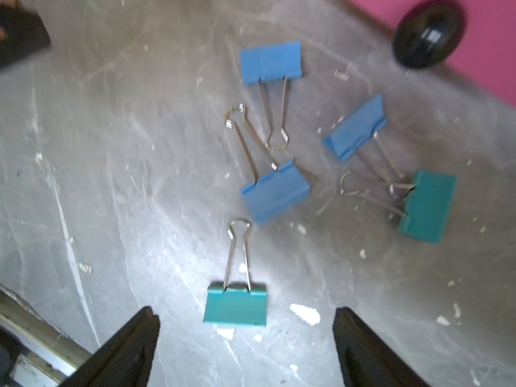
wrist-cam gripper alignment to the blue clip seen at [368, 120]: 0.102 meters to the right and 0.059 meters up
the blue clip seen at [368, 120] ahead of fingertips along the gripper's axis: 0.124 meters
